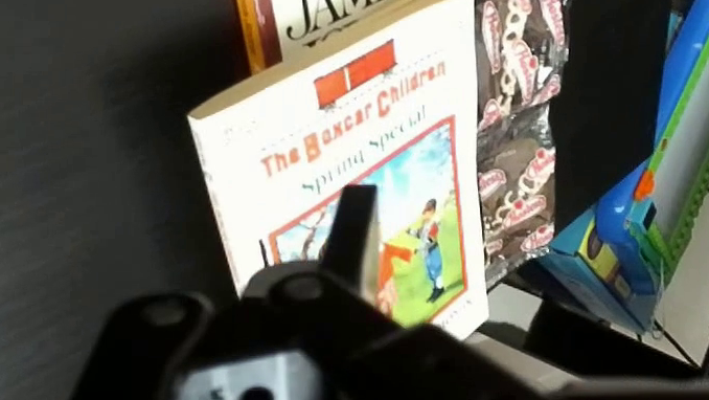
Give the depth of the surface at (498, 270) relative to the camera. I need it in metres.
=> 0.47 m.
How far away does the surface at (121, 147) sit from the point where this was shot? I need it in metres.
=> 0.28 m.
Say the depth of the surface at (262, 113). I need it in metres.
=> 0.28 m.
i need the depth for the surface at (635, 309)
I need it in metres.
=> 0.96 m.
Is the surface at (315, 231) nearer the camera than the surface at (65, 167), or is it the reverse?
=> The surface at (65, 167).
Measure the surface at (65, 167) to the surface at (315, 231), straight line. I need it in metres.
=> 0.10 m.
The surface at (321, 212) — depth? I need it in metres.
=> 0.31 m.
